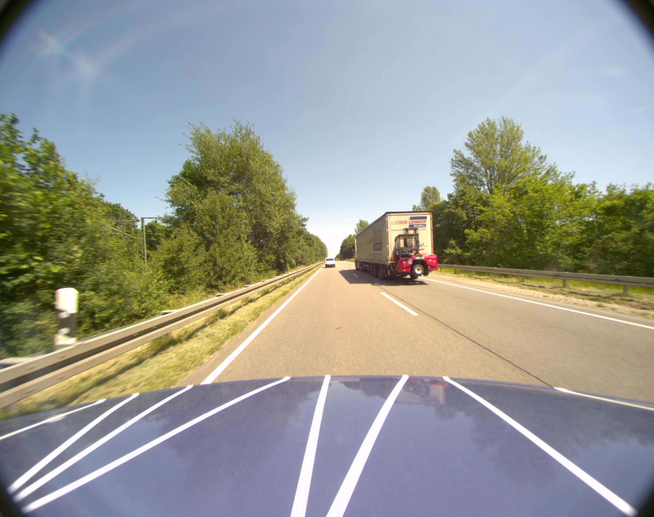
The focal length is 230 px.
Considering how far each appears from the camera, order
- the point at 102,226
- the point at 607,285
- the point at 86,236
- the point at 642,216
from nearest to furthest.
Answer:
the point at 86,236, the point at 102,226, the point at 607,285, the point at 642,216

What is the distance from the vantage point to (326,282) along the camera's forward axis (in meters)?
16.2

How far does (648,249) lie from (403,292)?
1187cm

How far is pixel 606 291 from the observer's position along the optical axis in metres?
9.73

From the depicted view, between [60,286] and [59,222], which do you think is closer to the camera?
[60,286]

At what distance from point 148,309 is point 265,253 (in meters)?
15.0

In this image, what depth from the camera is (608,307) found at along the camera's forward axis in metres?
7.53

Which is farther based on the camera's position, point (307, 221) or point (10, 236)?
point (307, 221)

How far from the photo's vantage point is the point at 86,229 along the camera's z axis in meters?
5.34

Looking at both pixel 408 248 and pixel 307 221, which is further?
pixel 307 221

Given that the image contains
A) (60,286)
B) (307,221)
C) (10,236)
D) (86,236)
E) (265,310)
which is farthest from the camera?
(307,221)

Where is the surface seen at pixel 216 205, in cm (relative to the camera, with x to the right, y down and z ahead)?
(-645, -320, 1327)

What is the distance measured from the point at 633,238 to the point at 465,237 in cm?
1608

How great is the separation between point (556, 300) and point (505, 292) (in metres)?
1.74

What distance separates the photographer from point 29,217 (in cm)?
392

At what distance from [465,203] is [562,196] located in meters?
14.0

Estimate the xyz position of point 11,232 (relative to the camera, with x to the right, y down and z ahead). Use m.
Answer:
(-4.68, -0.42, 3.40)

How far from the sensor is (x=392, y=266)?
38.9 feet

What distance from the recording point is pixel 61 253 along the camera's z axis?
4846mm

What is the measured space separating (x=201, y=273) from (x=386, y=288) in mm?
9804

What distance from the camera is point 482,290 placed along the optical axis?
10393 millimetres

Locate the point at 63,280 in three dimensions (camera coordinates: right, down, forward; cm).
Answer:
(-488, 35, 423)

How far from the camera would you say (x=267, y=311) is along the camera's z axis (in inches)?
298
